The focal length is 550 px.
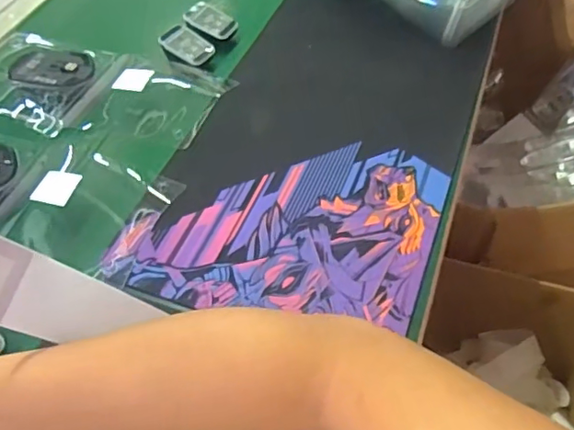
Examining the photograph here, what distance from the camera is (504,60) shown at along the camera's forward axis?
3.720 ft

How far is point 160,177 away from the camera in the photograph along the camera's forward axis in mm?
587

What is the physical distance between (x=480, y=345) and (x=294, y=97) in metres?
0.579

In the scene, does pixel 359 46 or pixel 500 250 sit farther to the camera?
pixel 500 250

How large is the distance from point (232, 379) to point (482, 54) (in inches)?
22.44

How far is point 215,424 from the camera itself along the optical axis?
28.8 centimetres

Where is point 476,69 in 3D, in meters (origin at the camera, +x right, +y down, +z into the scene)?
(0.231, -0.178, 0.673)

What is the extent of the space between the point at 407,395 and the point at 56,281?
200 mm

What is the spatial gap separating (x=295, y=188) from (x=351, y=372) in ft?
1.051

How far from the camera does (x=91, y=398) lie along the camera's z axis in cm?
29.8

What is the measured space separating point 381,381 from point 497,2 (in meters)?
0.614

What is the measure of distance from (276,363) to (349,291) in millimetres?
223

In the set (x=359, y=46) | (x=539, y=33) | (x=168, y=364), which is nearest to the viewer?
(x=168, y=364)

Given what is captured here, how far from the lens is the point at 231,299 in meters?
0.503

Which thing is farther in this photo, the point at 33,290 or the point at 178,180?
the point at 178,180

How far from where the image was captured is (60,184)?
0.569 m

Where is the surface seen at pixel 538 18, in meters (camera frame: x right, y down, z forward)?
(0.486, -0.379, 1.067)

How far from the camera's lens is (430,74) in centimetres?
67.2

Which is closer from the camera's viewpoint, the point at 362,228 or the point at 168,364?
the point at 168,364

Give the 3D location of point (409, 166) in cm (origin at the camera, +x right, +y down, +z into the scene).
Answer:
(13.0, -5.1, 58.6)

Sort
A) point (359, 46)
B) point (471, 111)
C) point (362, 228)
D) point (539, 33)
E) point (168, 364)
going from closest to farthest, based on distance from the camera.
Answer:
point (168, 364)
point (362, 228)
point (471, 111)
point (359, 46)
point (539, 33)

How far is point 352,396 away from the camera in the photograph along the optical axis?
26.8 cm

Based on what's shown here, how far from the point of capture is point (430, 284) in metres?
0.503
